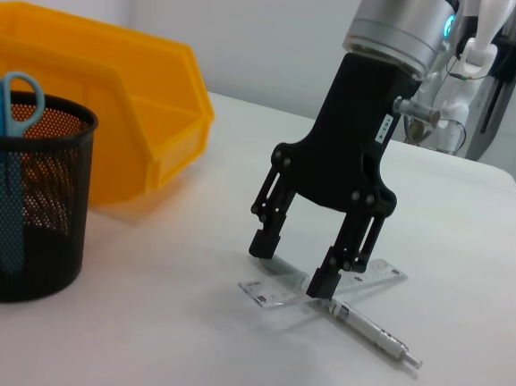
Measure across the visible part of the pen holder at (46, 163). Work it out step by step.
Real span ~ 12.5 cm
Opposite edges: (48, 96), (48, 294)
Span in pixels = 294 - 96 = 198 px
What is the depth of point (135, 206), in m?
0.459
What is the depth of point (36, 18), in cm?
53.6
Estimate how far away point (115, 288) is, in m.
0.354
